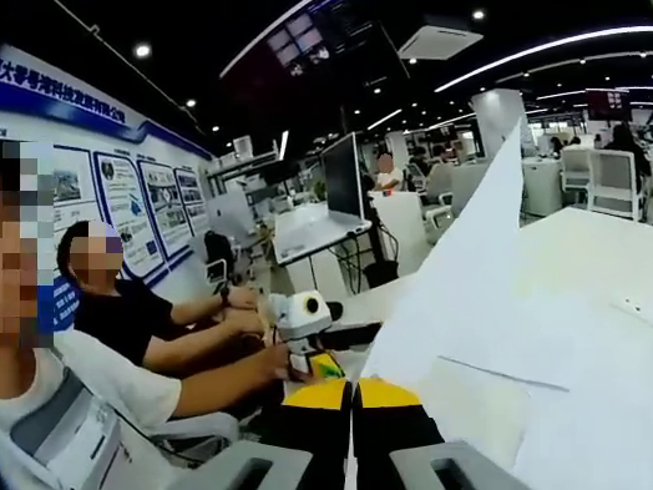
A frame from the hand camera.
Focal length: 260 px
the spot at x=364, y=333 distance from viewpoint = 368 millimetres
range to the spot at x=271, y=166 = 4725 millimetres
closest between the spot at x=525, y=152 and the spot at x=335, y=327 = The spot at x=335, y=327
the spot at x=536, y=353 observed depth = 260 millimetres
